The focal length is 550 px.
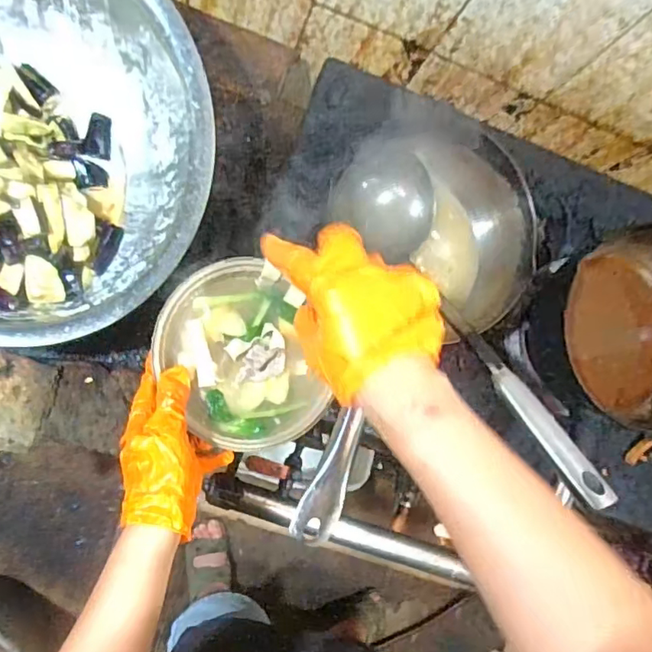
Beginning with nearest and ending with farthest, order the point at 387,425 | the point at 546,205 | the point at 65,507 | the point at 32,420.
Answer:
the point at 387,425, the point at 32,420, the point at 546,205, the point at 65,507

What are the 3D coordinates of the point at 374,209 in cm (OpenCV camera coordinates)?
(3.8, -10.3, 58.8)

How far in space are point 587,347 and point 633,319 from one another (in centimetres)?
5.4

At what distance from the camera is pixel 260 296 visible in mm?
523

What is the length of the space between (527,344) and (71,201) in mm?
542

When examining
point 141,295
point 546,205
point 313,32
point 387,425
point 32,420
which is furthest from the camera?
point 313,32

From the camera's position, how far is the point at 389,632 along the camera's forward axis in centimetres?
143.6

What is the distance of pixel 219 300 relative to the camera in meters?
0.515

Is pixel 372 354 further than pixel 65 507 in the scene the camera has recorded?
No

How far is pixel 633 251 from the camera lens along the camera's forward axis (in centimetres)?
70.8

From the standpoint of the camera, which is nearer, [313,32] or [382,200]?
[382,200]

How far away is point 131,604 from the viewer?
0.346 m

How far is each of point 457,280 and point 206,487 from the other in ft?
1.163

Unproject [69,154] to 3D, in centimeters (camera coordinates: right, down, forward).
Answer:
(-30.3, -19.5, 65.1)

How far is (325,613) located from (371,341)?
1282mm

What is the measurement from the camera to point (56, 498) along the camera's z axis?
4.153 ft

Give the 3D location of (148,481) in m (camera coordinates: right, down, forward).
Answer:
(-0.139, 0.122, 0.402)

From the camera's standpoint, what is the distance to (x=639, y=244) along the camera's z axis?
0.708m

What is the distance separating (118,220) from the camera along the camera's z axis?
0.669 m

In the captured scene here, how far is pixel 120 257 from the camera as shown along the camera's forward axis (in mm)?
652

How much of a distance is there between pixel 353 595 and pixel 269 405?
114.8 centimetres

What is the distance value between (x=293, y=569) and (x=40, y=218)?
1164 millimetres
